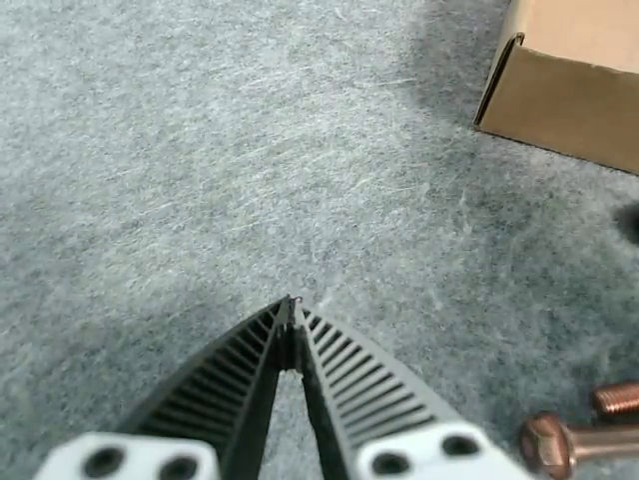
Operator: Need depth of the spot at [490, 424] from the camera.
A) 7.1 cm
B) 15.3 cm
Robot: B
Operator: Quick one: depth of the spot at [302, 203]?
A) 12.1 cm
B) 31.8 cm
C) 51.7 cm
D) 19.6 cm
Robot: D
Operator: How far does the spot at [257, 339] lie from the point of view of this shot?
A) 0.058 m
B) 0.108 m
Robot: B
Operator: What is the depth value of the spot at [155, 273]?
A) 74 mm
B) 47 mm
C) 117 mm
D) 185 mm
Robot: D
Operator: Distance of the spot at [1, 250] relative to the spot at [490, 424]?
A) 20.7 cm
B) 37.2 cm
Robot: A
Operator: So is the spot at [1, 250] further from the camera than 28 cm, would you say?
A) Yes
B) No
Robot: B
